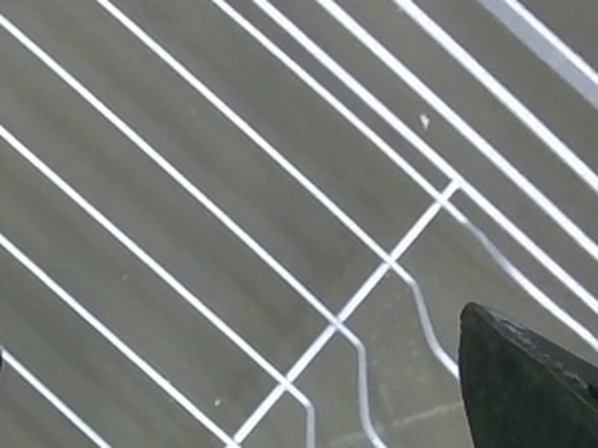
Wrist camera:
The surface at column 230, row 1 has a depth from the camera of 34.1 centimeters.
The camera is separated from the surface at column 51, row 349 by 30.2 centimeters.
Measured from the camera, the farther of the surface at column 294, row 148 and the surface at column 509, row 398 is the surface at column 294, row 148.
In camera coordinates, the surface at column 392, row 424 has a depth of 32.4 centimeters.
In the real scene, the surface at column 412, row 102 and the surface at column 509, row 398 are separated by 24.0 centimeters, point to point.
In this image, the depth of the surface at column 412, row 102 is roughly 35.0 centimeters.
